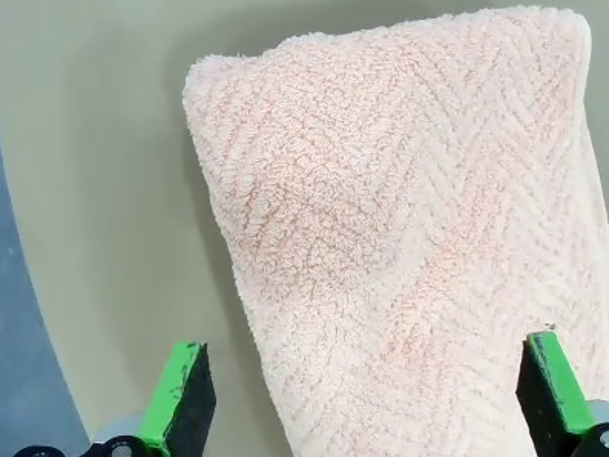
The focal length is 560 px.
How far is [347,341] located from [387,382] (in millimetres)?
22

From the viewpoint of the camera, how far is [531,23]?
0.214m

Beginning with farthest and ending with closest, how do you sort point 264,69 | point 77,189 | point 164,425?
1. point 77,189
2. point 264,69
3. point 164,425

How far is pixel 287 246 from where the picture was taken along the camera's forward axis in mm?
204

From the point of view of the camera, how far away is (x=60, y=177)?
22.3 centimetres

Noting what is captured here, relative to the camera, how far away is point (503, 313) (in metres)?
0.217

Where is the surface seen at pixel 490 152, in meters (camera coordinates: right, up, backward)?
(0.074, 0.030, -0.213)

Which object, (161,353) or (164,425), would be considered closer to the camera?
(164,425)

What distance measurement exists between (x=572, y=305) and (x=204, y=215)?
169 millimetres

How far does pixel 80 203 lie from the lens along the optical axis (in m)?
0.227

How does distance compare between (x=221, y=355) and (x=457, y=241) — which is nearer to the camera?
(x=457, y=241)

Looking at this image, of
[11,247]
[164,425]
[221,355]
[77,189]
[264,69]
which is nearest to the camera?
[164,425]

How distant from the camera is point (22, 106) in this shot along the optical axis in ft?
0.707

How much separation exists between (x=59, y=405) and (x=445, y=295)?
2.376ft

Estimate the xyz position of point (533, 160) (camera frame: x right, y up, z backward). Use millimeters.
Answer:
(95, 28, -217)

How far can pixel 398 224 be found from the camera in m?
0.204

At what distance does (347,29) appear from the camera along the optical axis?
0.261 meters

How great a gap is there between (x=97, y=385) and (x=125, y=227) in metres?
0.072

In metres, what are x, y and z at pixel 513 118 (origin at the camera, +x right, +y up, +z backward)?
(0.086, 0.045, -0.216)

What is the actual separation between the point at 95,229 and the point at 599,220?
0.224 metres

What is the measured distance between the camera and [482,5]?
28.6 cm
